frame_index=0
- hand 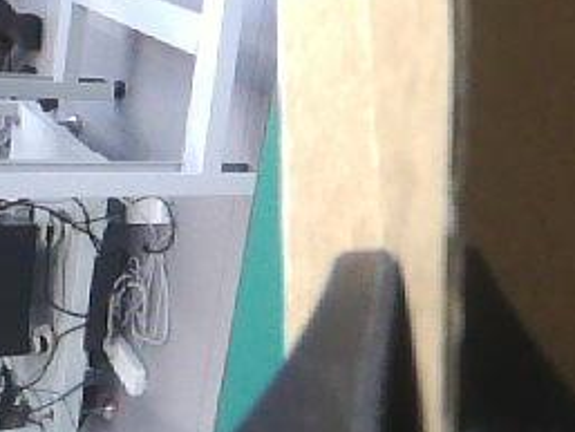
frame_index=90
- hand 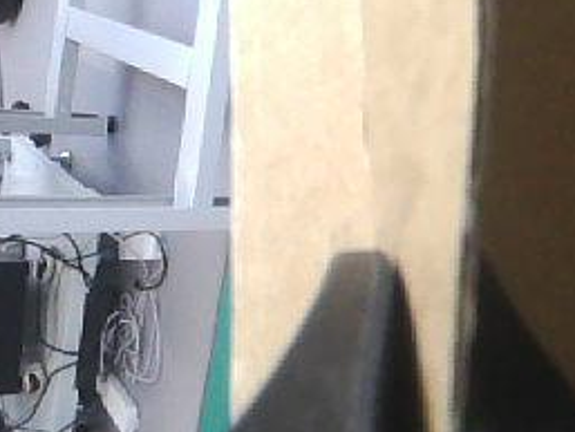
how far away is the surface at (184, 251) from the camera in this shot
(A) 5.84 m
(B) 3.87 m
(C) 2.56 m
(C)
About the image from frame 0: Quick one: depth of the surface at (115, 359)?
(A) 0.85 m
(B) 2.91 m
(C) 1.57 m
(B)
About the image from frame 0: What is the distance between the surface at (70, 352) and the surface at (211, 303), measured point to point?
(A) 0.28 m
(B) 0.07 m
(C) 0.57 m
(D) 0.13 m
(C)
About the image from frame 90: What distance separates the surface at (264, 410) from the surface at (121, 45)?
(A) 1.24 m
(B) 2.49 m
(B)
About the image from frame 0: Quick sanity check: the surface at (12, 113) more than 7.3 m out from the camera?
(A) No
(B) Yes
(A)
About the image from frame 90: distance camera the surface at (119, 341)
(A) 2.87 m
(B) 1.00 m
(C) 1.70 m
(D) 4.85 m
(A)
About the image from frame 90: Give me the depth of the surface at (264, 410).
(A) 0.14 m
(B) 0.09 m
(B)
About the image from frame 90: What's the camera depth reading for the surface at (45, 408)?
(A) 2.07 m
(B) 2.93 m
(B)
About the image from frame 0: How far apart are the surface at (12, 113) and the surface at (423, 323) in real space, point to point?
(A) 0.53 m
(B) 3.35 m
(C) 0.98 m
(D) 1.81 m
(B)
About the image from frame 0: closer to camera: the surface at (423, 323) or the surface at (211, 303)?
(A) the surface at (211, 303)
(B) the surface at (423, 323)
(B)
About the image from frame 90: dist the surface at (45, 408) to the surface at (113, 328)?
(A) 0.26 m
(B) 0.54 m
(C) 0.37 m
(A)
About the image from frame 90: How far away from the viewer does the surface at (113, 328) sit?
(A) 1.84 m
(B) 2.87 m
(B)
